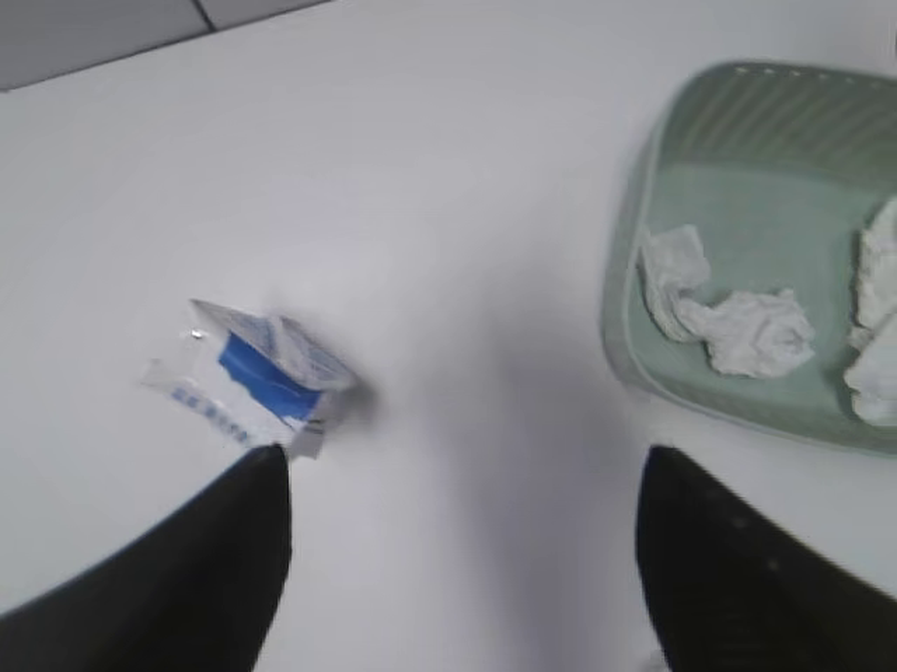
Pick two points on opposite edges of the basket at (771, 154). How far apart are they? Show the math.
True size ~ 16.8 cm
Opposite edges: (749, 63), (749, 424)
Apparent size = 424 - 63 = 361 px
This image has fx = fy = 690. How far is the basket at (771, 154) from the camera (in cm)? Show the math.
Distance = focal length * true size / apparent size = 690 * 16.8 / 361 = 32.1 cm
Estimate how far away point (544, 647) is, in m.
0.35
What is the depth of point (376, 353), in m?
0.35
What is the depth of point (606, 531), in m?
0.35
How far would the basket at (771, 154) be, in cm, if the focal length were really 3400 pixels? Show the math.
Distance = focal length * true size / apparent size = 3400 * 16.8 / 361 = 158.2 cm
